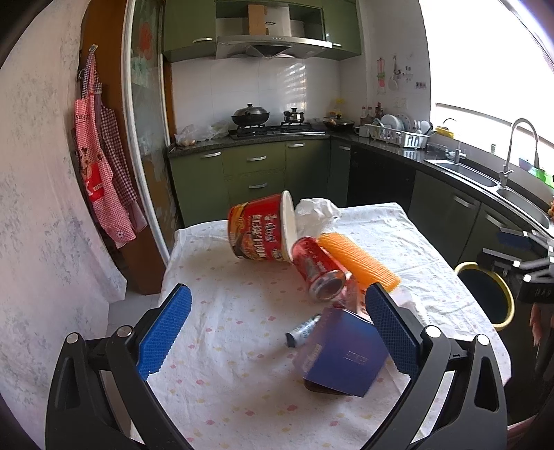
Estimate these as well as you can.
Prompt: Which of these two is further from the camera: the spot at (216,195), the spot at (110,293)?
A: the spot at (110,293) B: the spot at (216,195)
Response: B

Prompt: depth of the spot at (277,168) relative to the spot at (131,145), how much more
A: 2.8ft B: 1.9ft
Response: A

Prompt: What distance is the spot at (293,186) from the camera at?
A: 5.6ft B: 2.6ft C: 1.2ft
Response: A

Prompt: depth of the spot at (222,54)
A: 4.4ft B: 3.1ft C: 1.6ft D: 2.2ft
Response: A

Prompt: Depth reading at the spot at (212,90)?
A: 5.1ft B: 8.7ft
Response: A

